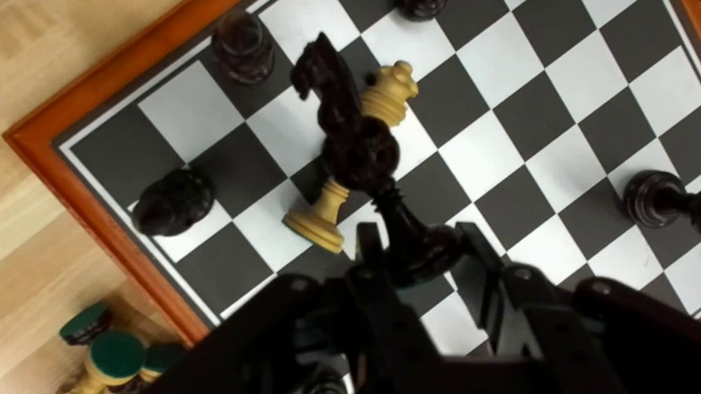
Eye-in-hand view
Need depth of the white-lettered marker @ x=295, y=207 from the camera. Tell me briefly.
I don't see any white-lettered marker in this image.
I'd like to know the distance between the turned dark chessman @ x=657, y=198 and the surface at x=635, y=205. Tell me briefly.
Close to 1.2 cm.
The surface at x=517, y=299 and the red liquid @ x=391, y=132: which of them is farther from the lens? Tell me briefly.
I don't see the red liquid anywhere in the frame.
